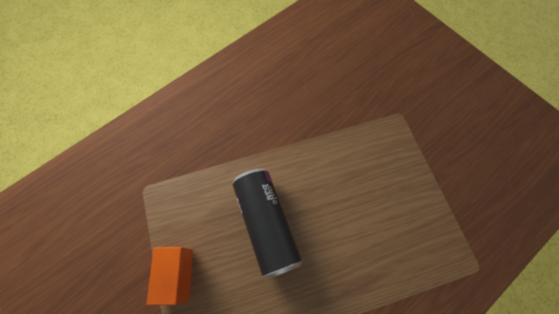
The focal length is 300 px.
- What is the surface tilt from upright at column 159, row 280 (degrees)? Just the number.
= 90
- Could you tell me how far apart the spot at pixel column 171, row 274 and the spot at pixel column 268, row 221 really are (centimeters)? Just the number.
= 12.7
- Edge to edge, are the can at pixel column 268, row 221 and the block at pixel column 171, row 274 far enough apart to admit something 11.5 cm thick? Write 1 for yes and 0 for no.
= 0
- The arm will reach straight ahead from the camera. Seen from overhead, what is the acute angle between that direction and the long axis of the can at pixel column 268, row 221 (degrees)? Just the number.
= 20
